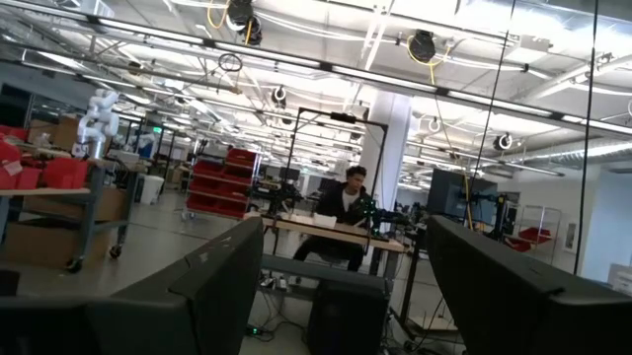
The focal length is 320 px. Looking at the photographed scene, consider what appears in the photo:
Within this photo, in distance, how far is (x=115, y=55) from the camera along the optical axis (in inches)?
189.69

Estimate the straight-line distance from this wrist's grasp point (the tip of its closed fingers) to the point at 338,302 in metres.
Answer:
2.229

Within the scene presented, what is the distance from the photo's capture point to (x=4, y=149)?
1.689 m

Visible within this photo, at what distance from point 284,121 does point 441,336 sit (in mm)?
4018

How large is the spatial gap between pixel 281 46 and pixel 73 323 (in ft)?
15.680

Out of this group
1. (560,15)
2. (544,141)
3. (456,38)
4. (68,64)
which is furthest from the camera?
(544,141)

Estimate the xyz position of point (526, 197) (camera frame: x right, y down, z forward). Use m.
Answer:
(4.078, 0.333, 6.212)

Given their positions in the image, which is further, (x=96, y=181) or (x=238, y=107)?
(x=238, y=107)

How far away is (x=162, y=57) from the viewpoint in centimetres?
480.5

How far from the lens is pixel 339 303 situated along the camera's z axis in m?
2.181

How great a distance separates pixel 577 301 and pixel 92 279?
126.37 inches

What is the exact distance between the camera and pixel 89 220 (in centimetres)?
263.9

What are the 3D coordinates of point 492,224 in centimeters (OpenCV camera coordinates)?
(145.0, 36.5, 265.5)

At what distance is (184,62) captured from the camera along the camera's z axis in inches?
191.91

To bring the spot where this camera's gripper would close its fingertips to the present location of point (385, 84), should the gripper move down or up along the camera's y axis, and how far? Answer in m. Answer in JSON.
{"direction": "up", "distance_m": 1.106}

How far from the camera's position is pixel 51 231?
2587 millimetres

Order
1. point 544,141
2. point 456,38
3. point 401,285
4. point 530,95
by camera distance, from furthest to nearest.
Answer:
point 544,141, point 530,95, point 456,38, point 401,285

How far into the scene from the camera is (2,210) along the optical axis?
197.9 cm

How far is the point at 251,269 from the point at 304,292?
8.639 feet

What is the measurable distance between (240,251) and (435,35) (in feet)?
13.512

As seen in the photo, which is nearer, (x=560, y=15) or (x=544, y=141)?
(x=560, y=15)

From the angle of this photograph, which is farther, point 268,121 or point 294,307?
point 268,121

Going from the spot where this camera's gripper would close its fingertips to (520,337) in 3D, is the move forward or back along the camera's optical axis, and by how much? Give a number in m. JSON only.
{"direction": "back", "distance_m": 0.045}

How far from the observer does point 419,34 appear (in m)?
3.693

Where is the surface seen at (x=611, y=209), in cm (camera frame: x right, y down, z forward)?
(476.1, 46.9, 513.8)

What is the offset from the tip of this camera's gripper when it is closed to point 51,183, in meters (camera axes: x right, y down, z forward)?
(-1.765, 0.002, 1.971)

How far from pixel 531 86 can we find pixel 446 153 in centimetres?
167.5
